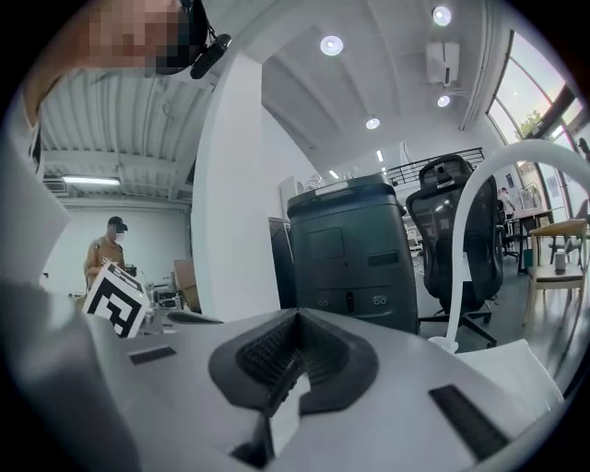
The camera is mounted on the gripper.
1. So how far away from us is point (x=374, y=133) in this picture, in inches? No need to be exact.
Roughly 174 inches
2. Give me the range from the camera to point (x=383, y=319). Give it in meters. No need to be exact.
Roughly 0.46 meters
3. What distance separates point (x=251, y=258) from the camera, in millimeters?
Roughly 467 millimeters
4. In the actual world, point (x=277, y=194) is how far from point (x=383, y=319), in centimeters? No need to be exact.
Roughly 201 centimeters
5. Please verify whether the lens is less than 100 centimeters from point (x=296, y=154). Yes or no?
No
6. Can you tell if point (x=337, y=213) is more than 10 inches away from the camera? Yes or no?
Yes
